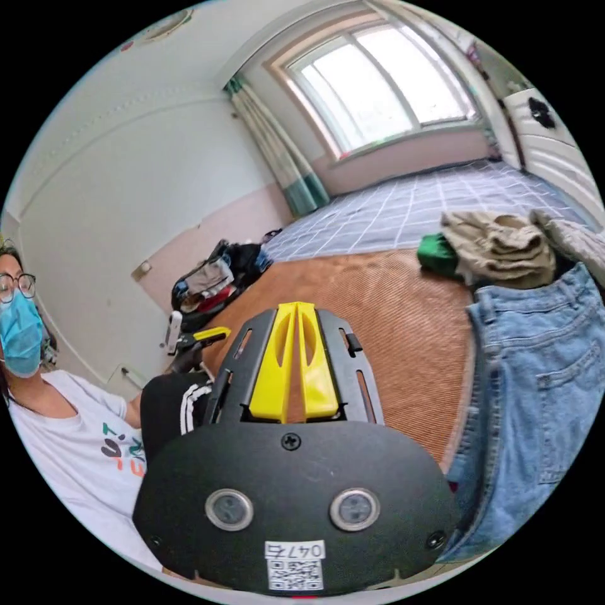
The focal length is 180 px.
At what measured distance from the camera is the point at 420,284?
36.9 centimetres

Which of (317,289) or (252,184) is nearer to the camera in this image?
(317,289)

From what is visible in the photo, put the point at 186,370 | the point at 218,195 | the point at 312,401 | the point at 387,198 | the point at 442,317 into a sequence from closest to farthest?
the point at 312,401 < the point at 442,317 < the point at 186,370 < the point at 387,198 < the point at 218,195

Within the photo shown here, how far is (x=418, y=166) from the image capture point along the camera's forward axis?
112.3 cm

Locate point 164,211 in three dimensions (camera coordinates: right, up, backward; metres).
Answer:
(-1.240, 0.843, -1.136)

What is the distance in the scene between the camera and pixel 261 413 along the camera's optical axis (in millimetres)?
59

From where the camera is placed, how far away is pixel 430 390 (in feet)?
0.69

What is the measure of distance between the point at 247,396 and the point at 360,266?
57.1 centimetres

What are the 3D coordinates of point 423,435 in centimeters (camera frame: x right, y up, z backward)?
(16.3, -17.4, -17.0)

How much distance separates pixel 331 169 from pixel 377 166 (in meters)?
0.52

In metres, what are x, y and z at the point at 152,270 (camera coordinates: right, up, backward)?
(-1.275, 0.303, -1.140)

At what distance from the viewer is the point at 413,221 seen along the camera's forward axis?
0.61m

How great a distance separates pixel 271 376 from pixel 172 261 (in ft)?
5.54

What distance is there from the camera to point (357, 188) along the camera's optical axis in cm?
164.0

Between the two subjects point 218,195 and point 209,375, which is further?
point 218,195

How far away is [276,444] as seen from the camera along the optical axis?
4.4 centimetres

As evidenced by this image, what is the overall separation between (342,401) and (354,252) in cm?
67.2

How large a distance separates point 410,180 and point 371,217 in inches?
33.06

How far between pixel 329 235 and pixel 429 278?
27.38 inches

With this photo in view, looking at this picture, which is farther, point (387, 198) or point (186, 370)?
point (387, 198)

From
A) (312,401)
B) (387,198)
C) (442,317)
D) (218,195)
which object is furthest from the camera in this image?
(218,195)

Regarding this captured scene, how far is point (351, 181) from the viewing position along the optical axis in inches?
63.65

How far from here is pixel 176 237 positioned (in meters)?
1.25
